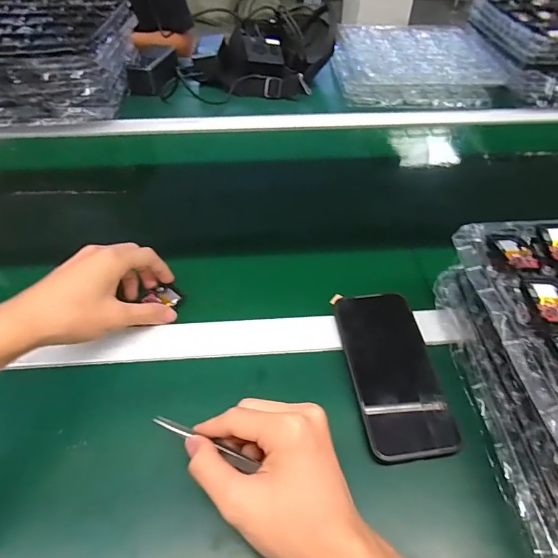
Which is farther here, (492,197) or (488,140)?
(492,197)

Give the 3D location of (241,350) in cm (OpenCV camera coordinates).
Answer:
(-3.8, 7.2, 40.3)

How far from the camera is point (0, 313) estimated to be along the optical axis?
31.7cm

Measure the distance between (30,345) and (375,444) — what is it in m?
0.28

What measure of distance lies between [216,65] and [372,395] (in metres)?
0.72

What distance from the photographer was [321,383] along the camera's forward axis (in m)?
0.38

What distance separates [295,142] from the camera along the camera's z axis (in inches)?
29.01

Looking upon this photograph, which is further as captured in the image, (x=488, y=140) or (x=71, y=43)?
(x=488, y=140)

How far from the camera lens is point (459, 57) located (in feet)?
2.66

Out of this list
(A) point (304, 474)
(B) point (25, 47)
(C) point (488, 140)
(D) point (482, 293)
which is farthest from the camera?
(C) point (488, 140)

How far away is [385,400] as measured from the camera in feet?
1.16

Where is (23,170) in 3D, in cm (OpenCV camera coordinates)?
(-49.1, -20.9, 77.4)

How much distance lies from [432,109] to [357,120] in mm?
140

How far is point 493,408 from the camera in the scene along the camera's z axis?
1.084 ft

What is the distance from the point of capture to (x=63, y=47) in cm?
60.9

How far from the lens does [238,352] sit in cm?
40.1

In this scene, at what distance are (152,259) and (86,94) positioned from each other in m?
0.42

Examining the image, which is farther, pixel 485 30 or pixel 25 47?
pixel 485 30

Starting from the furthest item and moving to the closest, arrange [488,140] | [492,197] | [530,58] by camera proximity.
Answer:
[492,197], [488,140], [530,58]

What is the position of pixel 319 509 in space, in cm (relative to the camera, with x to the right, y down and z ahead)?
(2.4, 14.1, 24.6)

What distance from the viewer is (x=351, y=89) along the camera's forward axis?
2.556ft

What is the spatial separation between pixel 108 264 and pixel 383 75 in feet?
2.01

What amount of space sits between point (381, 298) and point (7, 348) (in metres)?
0.33
